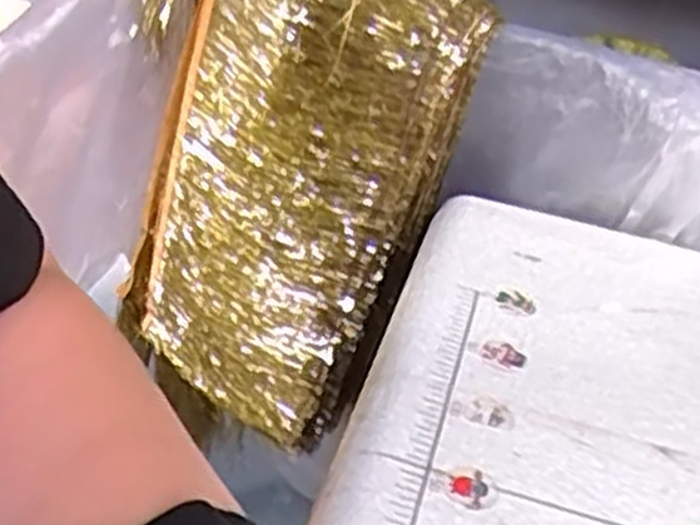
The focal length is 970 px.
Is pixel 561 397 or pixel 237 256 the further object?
pixel 237 256

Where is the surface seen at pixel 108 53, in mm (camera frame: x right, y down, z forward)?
(-197, -170, 776)

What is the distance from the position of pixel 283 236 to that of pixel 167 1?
7.59 inches

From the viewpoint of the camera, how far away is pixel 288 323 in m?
0.714

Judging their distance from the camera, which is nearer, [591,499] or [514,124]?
[591,499]

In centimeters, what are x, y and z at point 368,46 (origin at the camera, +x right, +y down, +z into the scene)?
(1.1, -13.3, 60.2)

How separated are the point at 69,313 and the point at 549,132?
371mm

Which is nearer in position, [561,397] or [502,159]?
[561,397]

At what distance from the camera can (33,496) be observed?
28.1 centimetres

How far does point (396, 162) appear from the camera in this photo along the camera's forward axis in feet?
2.070

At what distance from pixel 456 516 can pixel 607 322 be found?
0.180 m

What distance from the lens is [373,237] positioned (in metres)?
0.660

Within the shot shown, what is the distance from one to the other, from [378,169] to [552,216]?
11.6 cm

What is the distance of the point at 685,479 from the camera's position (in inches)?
18.30

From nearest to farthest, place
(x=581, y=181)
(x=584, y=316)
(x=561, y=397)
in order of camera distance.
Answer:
(x=561, y=397) → (x=584, y=316) → (x=581, y=181)

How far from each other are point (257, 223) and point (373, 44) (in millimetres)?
163

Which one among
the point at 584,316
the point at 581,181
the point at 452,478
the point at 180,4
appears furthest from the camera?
the point at 180,4

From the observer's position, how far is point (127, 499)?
0.908 ft

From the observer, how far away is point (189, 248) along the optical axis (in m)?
0.740

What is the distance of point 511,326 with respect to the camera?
1.773ft

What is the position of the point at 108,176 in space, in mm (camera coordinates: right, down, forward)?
(-224, -80, 881)

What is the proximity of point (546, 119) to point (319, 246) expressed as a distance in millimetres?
173

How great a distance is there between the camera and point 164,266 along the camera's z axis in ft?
2.504
